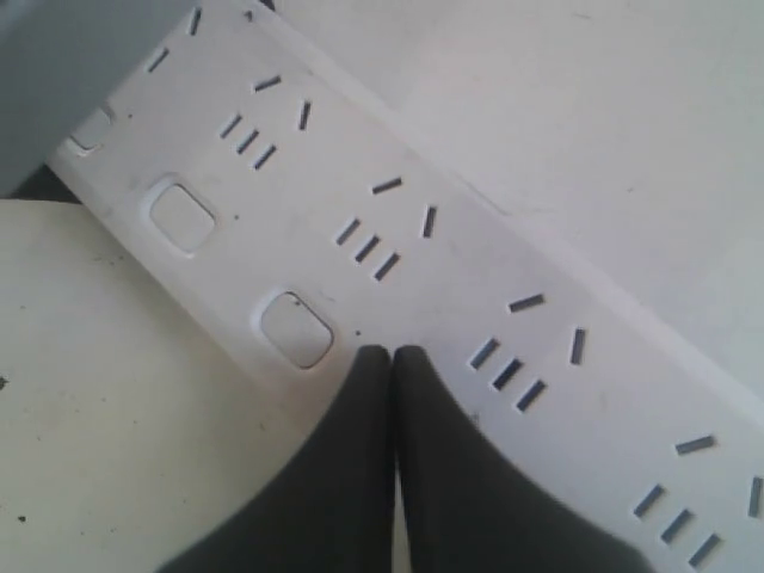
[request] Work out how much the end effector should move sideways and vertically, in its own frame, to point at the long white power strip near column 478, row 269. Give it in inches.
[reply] You'd move 0.9 in to the right and 0.9 in up.
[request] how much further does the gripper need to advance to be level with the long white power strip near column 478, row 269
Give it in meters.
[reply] 0.020 m ahead.
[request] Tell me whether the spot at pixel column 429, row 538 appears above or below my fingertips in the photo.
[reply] In the photo, the spot at pixel column 429, row 538 is below the fingertips.
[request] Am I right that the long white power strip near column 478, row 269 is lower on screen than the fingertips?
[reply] No.
